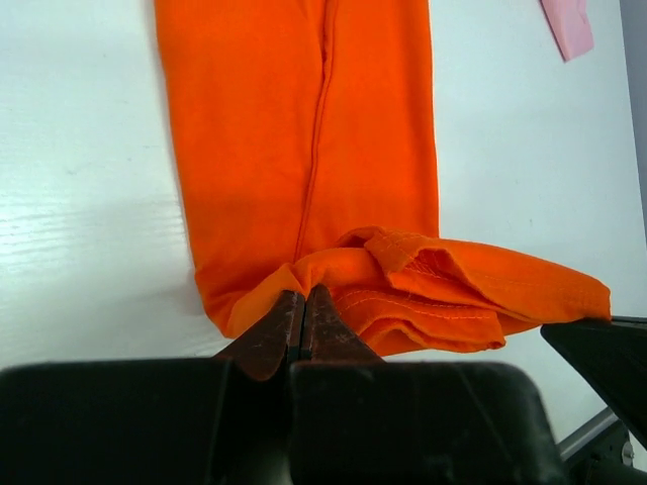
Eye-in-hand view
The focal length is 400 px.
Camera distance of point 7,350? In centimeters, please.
Point 7,350 sits about 17.7 centimeters away.
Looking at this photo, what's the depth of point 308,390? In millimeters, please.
It's roughly 34 millimeters from the lens.
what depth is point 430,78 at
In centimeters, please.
I'd say 31.5 centimeters.
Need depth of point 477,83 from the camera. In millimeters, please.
About 371 millimeters from the camera.
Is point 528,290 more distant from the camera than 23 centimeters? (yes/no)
No
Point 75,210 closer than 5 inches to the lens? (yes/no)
No
